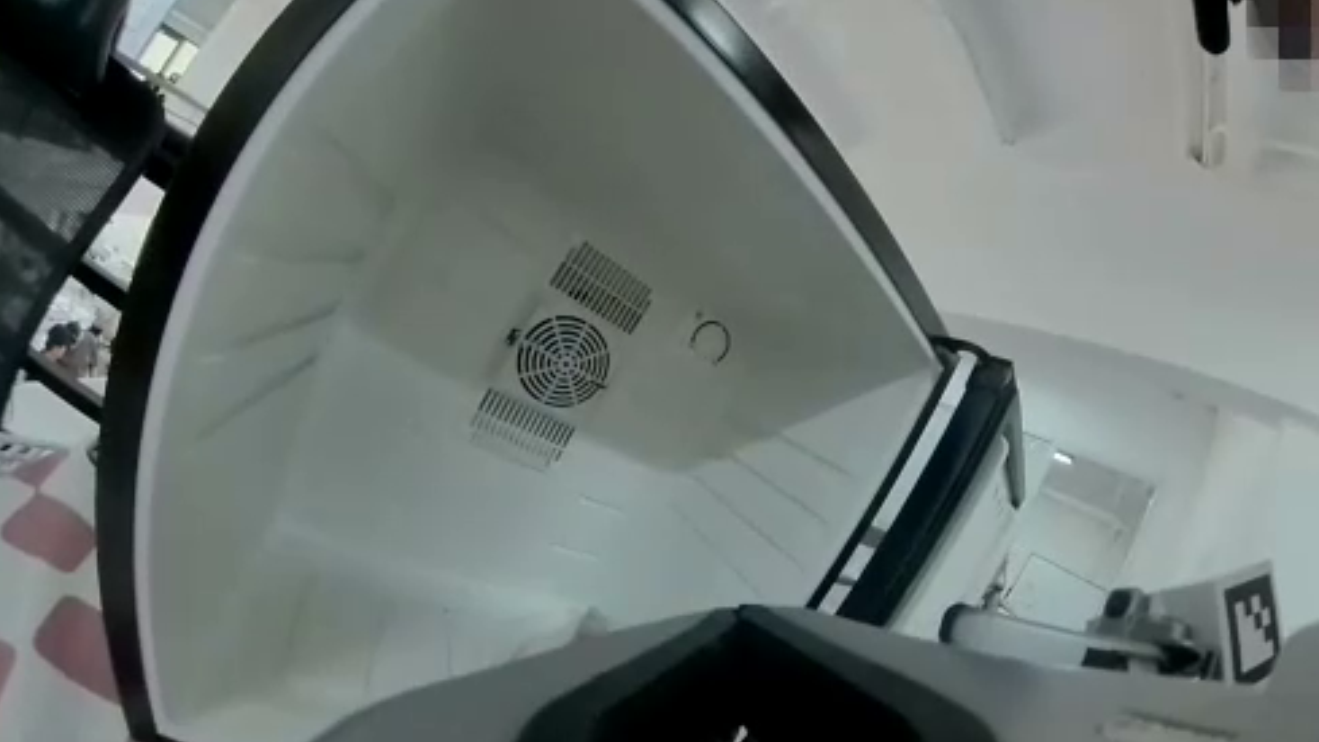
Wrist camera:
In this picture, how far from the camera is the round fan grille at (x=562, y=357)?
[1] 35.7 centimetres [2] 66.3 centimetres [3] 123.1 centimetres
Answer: 1
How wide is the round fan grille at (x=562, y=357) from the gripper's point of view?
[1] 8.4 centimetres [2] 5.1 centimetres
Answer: 1
